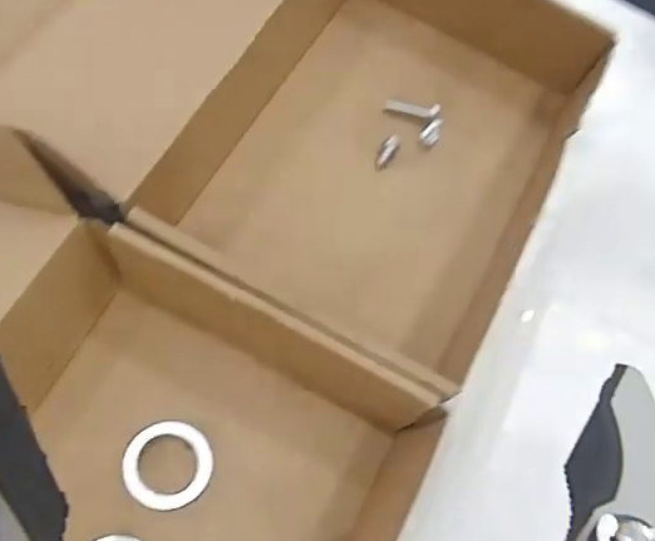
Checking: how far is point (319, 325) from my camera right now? about 0.326 metres
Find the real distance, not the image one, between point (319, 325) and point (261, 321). about 0.033 metres
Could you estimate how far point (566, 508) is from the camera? about 0.373 metres
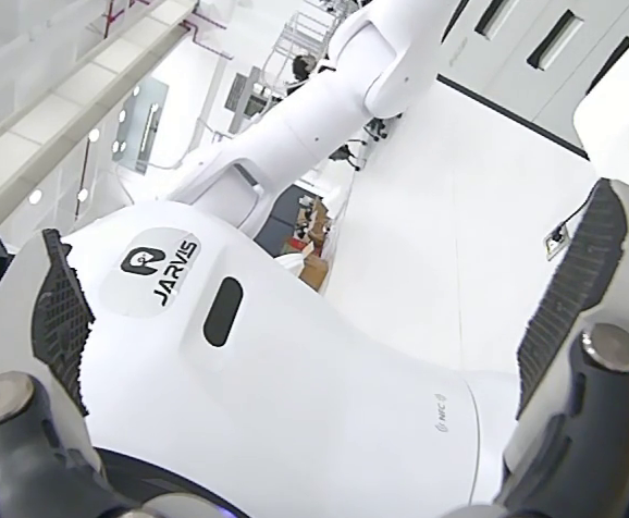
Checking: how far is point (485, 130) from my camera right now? about 3.965 metres
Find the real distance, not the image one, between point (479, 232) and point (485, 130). about 0.994 metres
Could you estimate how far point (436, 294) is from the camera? about 3.551 metres
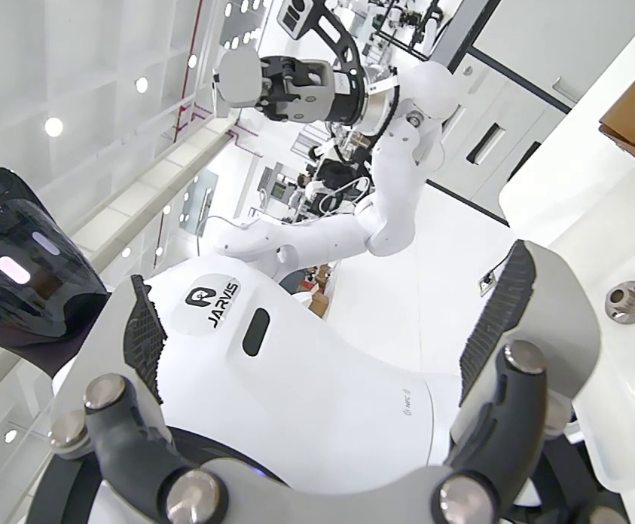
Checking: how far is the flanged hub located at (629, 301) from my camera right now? about 0.404 metres
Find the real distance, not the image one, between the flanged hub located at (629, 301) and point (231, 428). about 0.478 metres
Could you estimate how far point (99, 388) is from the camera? about 0.074 metres
